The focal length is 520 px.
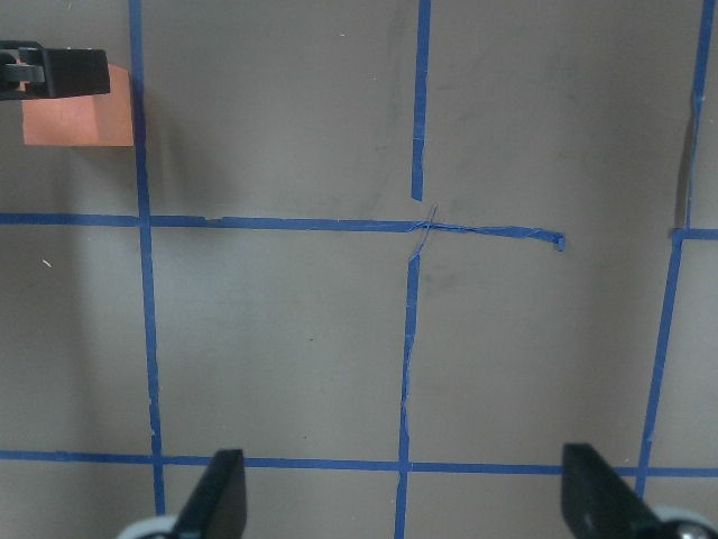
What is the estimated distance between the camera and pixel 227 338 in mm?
489

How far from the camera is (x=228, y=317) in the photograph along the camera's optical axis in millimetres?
485

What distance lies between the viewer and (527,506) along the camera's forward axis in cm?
52.2

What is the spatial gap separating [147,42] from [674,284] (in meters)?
0.513

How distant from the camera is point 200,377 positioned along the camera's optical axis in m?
0.497

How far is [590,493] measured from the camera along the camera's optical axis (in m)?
0.127

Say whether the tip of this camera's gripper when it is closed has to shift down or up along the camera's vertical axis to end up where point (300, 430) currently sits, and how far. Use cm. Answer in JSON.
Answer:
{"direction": "down", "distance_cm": 9.7}

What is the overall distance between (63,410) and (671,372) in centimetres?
58.5

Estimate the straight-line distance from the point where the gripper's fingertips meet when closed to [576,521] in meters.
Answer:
0.051

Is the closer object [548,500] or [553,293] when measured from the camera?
[553,293]

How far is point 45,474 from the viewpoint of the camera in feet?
1.701

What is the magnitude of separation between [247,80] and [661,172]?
14.52 inches

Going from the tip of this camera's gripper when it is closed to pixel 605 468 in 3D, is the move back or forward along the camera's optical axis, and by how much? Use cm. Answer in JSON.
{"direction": "back", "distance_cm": 3.2}

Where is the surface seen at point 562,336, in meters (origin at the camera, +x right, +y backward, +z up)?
(0.189, -0.486, -0.061)

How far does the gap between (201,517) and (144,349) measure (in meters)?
0.417

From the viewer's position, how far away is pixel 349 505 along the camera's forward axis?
20.59 inches

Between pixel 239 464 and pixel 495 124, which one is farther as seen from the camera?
pixel 495 124

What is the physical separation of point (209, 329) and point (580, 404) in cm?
36.1

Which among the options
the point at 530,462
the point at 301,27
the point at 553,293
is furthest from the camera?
the point at 530,462

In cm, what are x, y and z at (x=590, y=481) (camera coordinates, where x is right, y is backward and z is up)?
(5.6, -12.7, -5.1)

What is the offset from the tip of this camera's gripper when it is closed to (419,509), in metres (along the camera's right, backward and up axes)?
(0.047, -0.363, -0.181)

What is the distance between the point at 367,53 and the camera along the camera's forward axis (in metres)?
0.439

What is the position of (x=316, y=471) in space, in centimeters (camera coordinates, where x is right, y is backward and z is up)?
(-4.3, -51.6, -19.8)

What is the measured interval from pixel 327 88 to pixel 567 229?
0.246 meters

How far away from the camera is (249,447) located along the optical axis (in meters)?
0.511

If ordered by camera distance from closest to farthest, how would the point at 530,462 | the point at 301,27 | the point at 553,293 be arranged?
the point at 301,27 < the point at 553,293 < the point at 530,462

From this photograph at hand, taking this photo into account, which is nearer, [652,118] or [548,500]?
[652,118]
